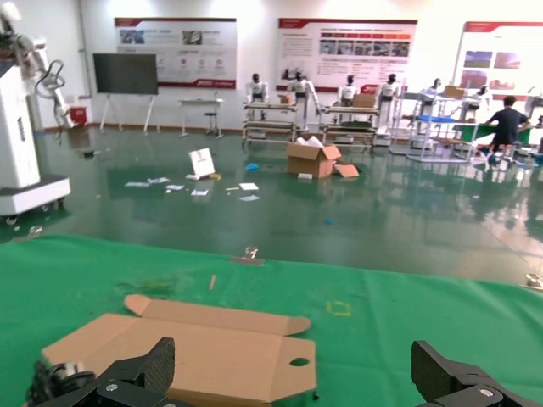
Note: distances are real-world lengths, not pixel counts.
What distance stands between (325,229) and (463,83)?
16.025ft

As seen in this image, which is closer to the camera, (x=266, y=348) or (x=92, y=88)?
(x=266, y=348)

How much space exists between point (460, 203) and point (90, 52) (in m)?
6.870

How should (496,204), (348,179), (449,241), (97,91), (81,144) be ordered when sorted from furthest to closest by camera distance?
(97,91), (81,144), (348,179), (496,204), (449,241)

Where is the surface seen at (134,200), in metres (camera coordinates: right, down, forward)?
(-1.414, -0.051, 3.378)

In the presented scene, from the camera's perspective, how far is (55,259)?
693 millimetres

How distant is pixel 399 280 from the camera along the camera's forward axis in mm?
669

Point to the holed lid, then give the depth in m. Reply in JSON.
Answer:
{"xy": [196, 351], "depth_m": 0.435}

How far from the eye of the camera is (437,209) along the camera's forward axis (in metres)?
3.670

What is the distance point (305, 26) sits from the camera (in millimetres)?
6097

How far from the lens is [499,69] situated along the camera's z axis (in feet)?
19.076

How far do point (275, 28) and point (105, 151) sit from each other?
3741 mm

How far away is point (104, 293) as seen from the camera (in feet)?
1.913

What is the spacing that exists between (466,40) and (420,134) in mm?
1741

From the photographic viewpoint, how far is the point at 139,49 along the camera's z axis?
6299mm

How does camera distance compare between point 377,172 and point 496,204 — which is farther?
point 377,172

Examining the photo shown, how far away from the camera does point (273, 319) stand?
537mm

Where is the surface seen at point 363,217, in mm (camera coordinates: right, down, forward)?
(895, 118, 3303)
